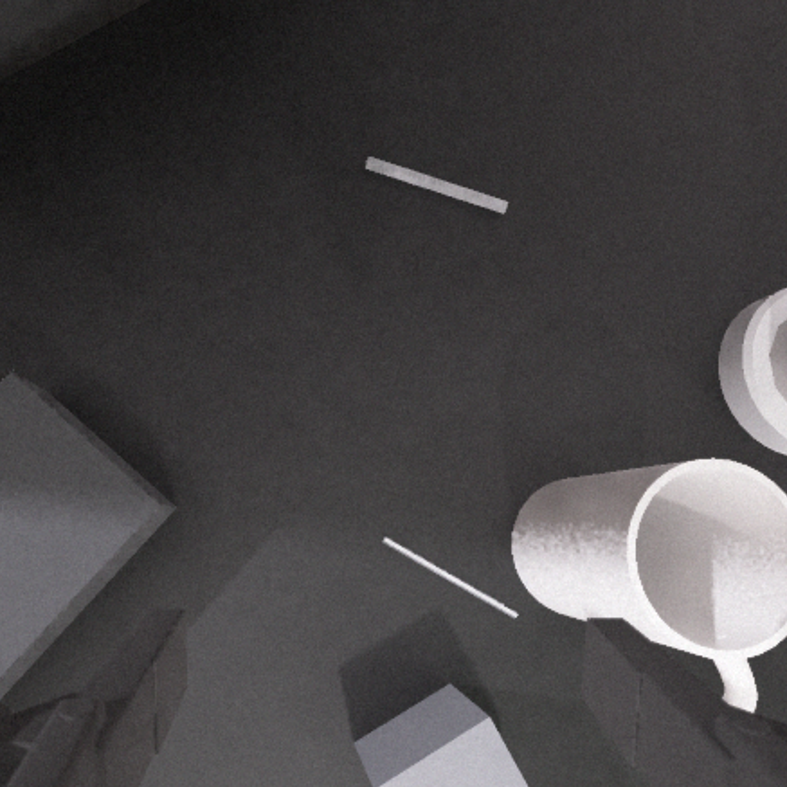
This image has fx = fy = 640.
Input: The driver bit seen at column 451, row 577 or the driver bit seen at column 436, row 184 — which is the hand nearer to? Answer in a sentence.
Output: The driver bit seen at column 451, row 577 is the closer one.
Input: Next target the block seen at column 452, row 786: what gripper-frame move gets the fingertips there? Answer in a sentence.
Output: Move 3.6cm right, 10.4cm down and 10.1cm forward.
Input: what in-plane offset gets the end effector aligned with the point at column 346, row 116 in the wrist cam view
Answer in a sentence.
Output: Shift 0.4cm left and 18.7cm up.
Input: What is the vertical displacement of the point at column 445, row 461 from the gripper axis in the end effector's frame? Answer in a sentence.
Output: It's 0.8cm up.
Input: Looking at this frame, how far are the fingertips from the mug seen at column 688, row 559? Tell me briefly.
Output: Something like 21.1cm.
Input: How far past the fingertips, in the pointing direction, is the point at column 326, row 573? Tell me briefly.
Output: Approximately 16.7cm.
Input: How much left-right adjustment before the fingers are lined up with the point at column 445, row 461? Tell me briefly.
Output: 4.5cm right or so.
